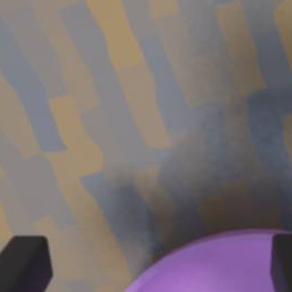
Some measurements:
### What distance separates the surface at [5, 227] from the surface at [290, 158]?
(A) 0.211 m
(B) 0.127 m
(B) 0.127 m

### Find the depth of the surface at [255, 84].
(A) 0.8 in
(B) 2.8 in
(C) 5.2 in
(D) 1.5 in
(C) 5.2 in

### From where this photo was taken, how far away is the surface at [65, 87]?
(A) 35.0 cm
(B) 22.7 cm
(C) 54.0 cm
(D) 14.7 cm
(D) 14.7 cm

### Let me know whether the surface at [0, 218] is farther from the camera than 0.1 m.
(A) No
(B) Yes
(B) Yes

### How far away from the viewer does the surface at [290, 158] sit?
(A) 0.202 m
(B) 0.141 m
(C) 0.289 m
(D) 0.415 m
(B) 0.141 m

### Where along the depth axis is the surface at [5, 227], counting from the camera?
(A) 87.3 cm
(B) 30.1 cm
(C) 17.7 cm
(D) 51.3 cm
(C) 17.7 cm

